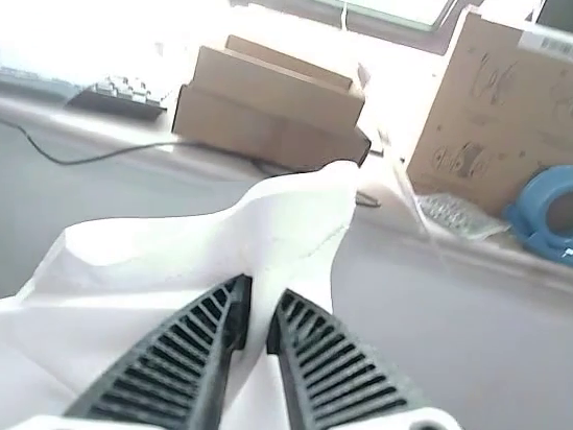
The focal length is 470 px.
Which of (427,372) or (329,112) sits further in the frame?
(427,372)

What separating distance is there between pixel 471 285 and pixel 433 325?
0.199 ft

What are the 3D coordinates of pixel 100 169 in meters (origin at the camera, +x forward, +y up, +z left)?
(0.456, 0.044, 0.180)

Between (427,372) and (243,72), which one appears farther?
(427,372)

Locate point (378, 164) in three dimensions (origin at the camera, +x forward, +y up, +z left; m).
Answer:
(0.533, 0.057, -0.103)

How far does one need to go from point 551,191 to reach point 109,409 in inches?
18.65

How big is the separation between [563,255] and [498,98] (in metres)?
0.17

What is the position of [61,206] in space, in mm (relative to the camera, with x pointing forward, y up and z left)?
(480, 9, 230)

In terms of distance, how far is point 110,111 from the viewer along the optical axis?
46.1 cm

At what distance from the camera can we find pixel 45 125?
0.44 m

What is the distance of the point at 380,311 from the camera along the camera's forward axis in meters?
0.52

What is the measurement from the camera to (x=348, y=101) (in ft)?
1.40

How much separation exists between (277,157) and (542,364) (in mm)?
365

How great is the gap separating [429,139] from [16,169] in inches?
16.23

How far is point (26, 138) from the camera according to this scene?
0.45 m

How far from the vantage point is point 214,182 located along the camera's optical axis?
44.6 centimetres

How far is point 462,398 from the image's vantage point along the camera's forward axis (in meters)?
0.55

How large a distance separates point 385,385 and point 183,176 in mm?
382

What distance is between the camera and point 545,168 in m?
0.48

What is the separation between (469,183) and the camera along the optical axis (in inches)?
19.35
